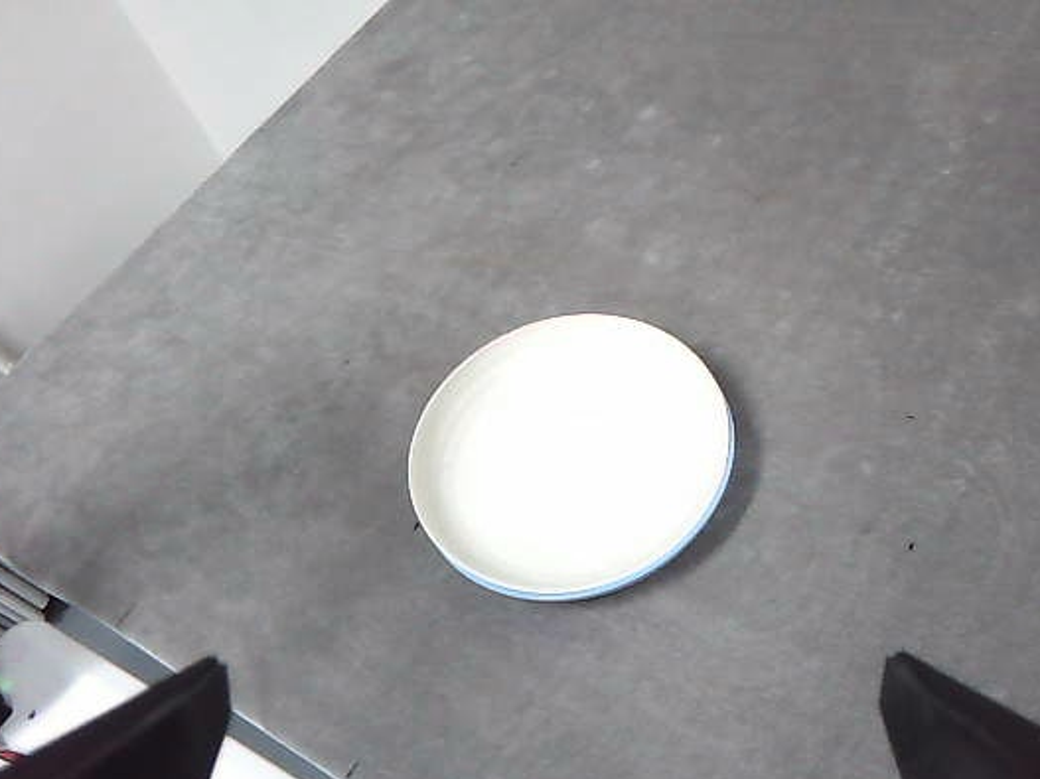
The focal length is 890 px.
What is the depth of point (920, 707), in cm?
10.9
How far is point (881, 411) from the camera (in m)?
0.523
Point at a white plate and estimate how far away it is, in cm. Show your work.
Location: (571, 454)
Edges: (424, 530), (715, 384)
Size in pixels = √((715 - 424)² + (530 - 384)²) = 326 px
Physical size ≈ 19.7 cm
Depth = focal length · physical size / size in pixels = 890 · 19.7 / 326 = 53.8 cm
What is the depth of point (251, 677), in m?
0.549
